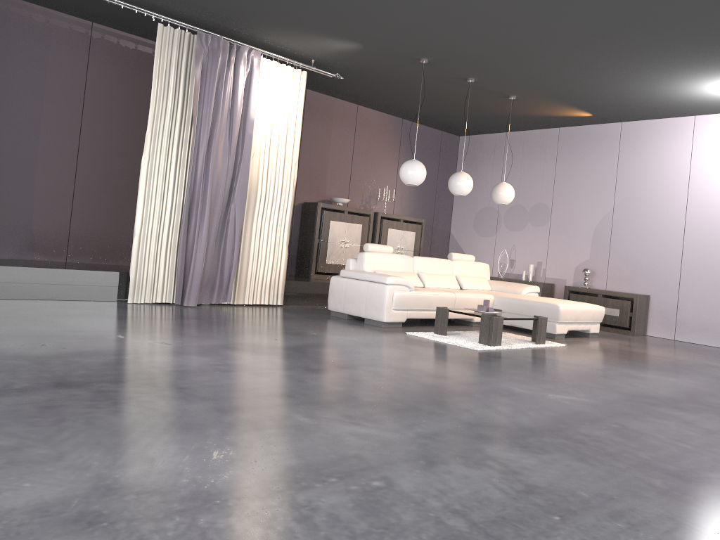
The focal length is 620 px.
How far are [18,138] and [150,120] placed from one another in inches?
59.1

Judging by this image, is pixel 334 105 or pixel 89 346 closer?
pixel 89 346

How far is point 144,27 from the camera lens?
6.97 metres

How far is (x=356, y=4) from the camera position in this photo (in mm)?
5703

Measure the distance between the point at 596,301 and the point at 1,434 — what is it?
791 centimetres

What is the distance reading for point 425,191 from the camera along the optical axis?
35.3 feet

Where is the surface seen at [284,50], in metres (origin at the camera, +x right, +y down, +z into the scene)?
(-0.88, -2.21, 7.27)

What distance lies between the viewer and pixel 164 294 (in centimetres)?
649

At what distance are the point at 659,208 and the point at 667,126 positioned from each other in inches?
44.7

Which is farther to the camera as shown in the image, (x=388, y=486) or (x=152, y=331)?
(x=152, y=331)

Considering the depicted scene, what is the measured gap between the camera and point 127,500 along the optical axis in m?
1.75

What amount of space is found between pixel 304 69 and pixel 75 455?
21.8ft

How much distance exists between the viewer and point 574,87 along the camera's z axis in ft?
24.9

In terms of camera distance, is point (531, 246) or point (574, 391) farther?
point (531, 246)

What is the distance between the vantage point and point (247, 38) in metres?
6.98

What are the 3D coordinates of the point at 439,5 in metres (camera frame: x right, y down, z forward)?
(0.70, -2.08, 5.53)

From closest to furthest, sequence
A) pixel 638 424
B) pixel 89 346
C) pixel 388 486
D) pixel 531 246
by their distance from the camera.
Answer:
pixel 388 486
pixel 638 424
pixel 89 346
pixel 531 246

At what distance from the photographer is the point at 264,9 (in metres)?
6.06

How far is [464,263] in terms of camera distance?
27.0 feet

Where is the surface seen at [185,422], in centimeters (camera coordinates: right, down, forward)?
(-70, 74, 251)

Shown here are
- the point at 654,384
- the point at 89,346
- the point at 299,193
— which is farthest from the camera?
the point at 299,193

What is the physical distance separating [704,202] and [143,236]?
6.95 meters

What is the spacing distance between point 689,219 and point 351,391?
21.9 ft
